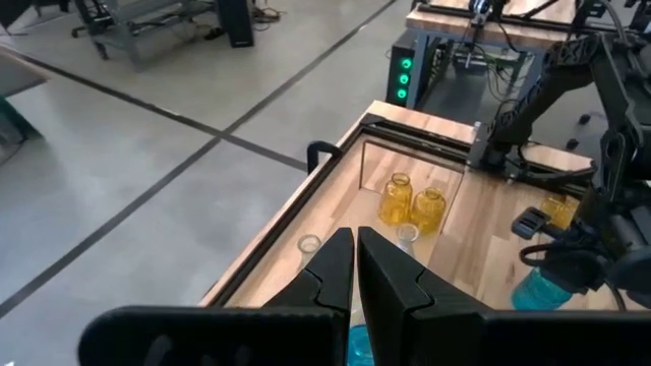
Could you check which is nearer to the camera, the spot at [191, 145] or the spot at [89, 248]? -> the spot at [89, 248]
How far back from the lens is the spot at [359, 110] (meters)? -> around 2.64 m
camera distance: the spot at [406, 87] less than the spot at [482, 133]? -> nope
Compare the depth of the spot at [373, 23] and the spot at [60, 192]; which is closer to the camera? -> the spot at [60, 192]
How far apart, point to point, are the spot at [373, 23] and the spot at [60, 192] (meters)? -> around 3.61 m
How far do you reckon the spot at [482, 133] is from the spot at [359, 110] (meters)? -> around 1.81 m
